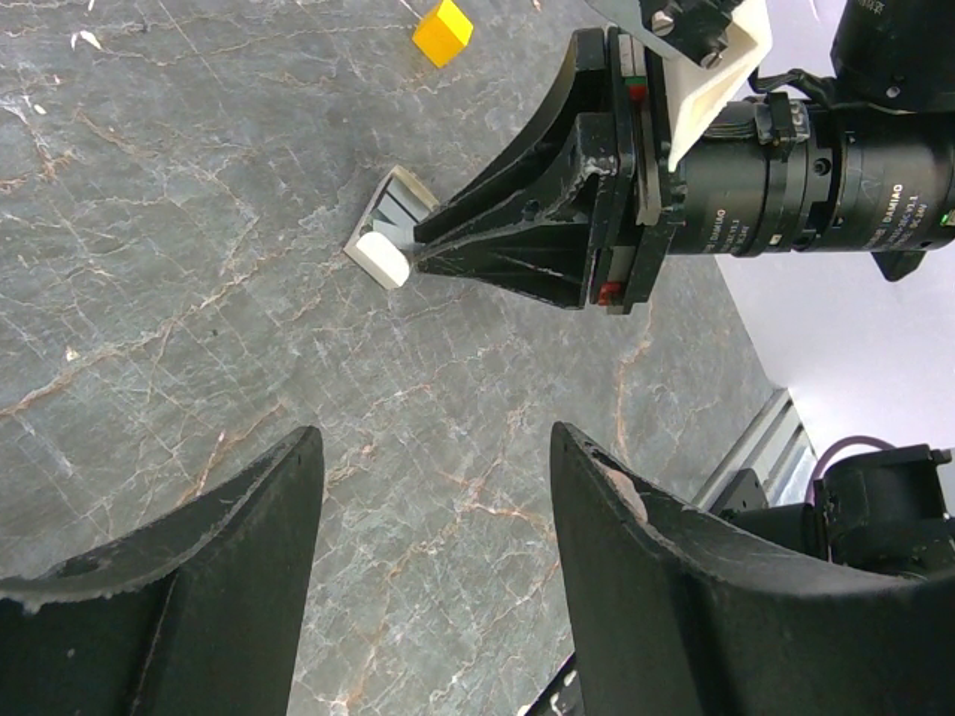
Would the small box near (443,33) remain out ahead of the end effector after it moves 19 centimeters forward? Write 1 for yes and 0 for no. 1
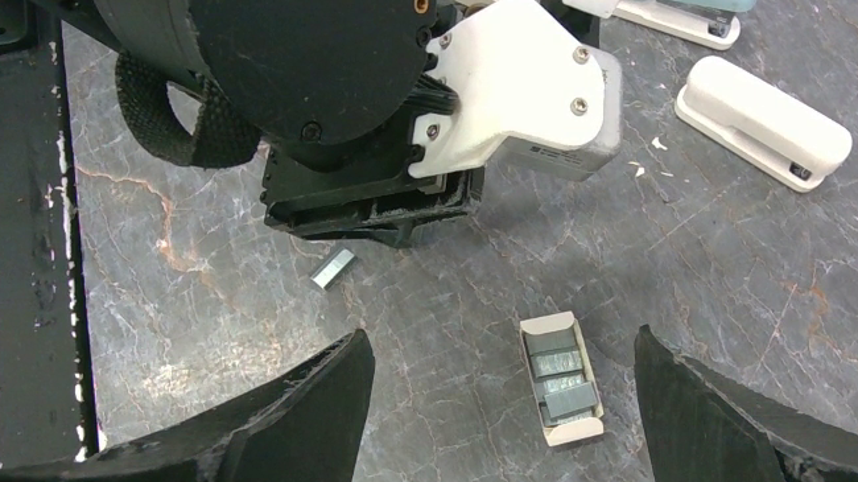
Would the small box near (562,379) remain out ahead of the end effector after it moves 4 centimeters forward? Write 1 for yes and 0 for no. 1
